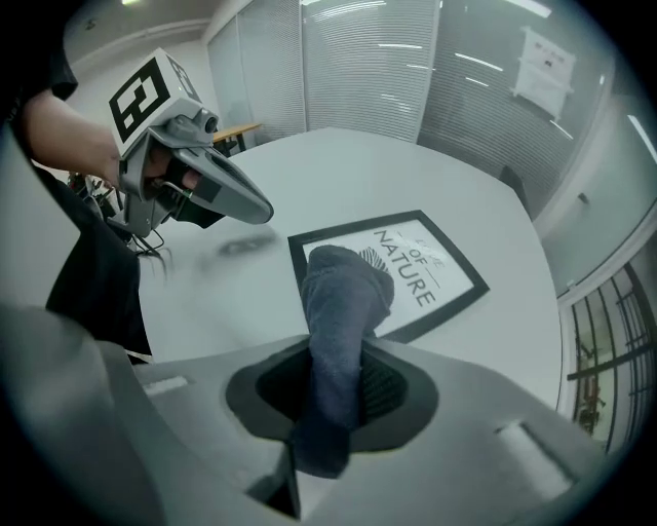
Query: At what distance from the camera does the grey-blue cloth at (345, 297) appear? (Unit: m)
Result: 0.097m
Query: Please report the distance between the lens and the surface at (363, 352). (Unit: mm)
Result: 80mm
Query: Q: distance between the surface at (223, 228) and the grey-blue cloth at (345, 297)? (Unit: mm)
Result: 224mm
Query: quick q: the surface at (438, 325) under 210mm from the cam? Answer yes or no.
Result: yes
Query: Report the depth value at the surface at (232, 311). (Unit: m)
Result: 0.138m
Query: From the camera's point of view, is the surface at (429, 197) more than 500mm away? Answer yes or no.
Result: no
